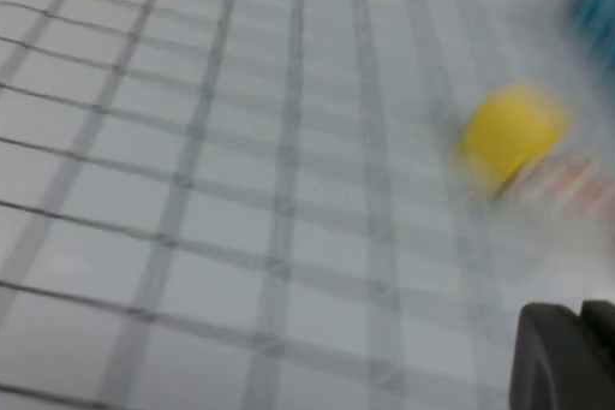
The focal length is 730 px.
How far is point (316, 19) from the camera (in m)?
0.504
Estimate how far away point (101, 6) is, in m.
0.440
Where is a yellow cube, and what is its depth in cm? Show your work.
Position in the image: (509, 132)
Edges: (480, 106), (537, 163)
Size in pixels = sqrt((537 - 480)^2 + (163 - 106)^2) = 81 px
Actual size ≈ 4.5 cm
Depth = focal length * actual size / size in pixels = 730 * 4.5 / 81 = 40.6 cm
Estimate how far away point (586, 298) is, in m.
0.344
